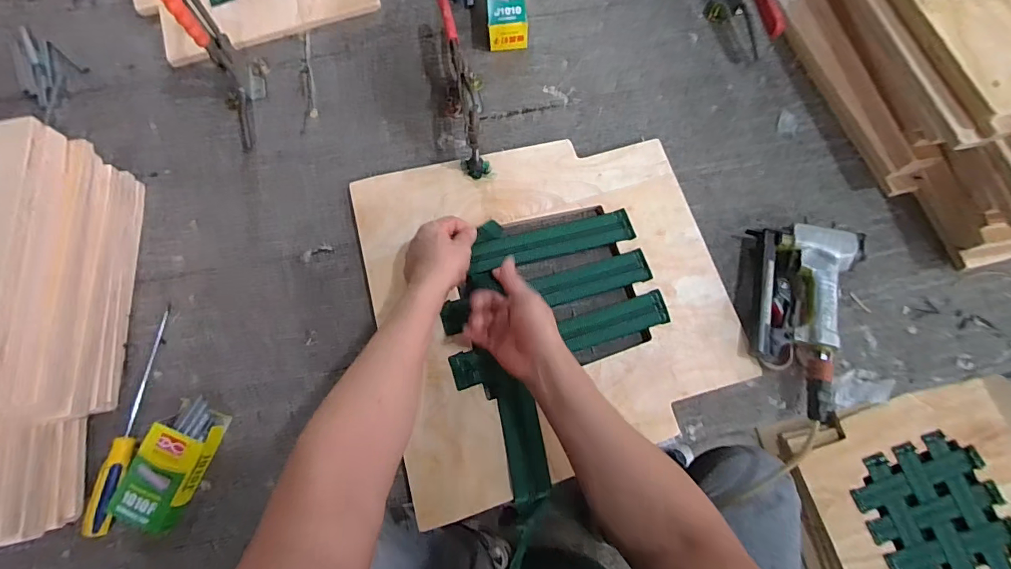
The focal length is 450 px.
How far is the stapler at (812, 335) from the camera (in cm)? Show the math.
Edges: (847, 230), (809, 419)
Actual span ≈ 25.5 cm
Span in the image = √((847 − 809)² + (419 − 230)²) = 193 px
Distance from the camera = focal length × actual span / span in the image = 450 × 25.5 / 193 = 59.5 cm
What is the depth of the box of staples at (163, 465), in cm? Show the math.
Edges: (203, 399), (137, 528)
Actual span ≈ 18.3 cm
Span in the image = √((203 − 137)² + (528 − 399)²) = 145 px
Distance from the camera = focal length × actual span / span in the image = 450 × 18.3 / 145 = 56.8 cm
